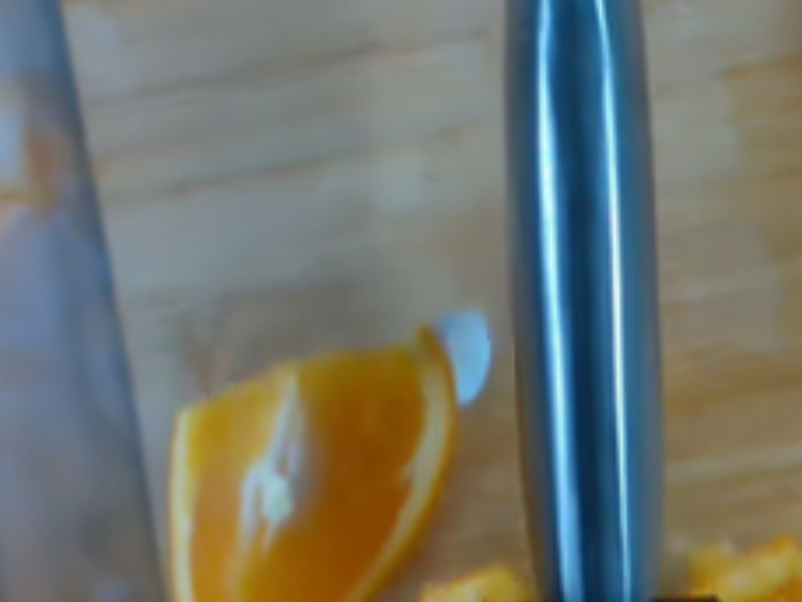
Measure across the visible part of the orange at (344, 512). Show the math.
True size ≈ 4.9 cm
Edges: (168, 557), (444, 488)
Size in pixels = √((444 − 168)² + (557 − 488)²) = 284 px
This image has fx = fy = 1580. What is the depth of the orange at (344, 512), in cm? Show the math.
Distance = focal length × true size / size in pixels = 1580 × 4.9 / 284 = 27.3 cm
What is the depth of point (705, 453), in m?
0.302
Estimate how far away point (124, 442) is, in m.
0.318
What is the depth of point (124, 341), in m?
0.318
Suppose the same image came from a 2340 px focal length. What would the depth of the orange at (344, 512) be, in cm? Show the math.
Distance = focal length × true size / size in pixels = 2340 × 4.9 / 284 = 40.4 cm
